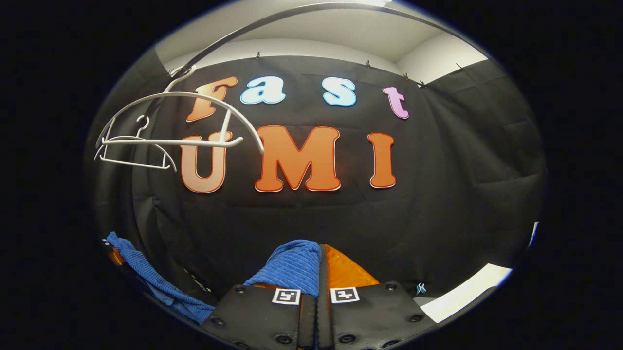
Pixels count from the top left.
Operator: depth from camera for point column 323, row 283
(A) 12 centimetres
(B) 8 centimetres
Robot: B
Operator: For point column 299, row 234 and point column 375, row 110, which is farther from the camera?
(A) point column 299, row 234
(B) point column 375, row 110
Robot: B
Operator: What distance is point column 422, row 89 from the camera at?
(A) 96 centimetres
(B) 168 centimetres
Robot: A
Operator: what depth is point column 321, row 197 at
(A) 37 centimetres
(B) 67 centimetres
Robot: B
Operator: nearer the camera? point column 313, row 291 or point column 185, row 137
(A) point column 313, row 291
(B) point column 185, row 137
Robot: A
